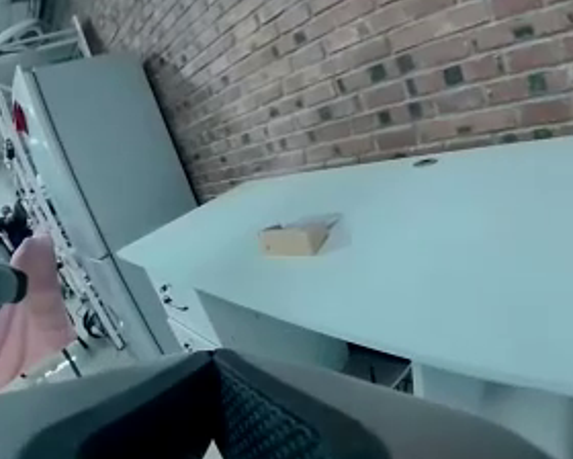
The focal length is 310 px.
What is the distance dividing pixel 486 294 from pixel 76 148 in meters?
1.300

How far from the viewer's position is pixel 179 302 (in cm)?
81.0

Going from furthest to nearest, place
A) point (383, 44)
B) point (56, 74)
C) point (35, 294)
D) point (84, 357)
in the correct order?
point (84, 357)
point (35, 294)
point (56, 74)
point (383, 44)

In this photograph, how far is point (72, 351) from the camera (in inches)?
69.27

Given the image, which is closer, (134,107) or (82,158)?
(82,158)

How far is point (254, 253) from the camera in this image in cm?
56.3

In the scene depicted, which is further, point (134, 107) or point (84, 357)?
point (84, 357)

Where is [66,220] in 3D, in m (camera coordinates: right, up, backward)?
(-1.018, 0.029, -1.210)

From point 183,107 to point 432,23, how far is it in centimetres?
106.4

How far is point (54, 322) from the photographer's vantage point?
3.996 ft

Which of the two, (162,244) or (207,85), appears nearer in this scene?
(162,244)

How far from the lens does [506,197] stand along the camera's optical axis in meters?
0.435

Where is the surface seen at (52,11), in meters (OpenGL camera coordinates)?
(-1.843, 1.798, -1.695)

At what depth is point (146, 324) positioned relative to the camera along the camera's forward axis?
123.5 cm

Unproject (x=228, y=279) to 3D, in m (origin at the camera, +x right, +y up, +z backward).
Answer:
(-0.093, -0.083, -0.496)

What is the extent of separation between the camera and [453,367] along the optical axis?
242mm

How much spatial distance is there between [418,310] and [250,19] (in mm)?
971

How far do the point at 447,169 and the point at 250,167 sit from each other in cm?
76.6

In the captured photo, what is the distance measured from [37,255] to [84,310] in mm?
856

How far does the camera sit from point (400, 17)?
643 mm

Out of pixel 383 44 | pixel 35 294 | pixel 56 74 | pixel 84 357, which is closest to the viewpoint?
pixel 383 44

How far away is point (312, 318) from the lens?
1.143 feet

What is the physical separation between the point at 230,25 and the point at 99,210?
2.850 feet
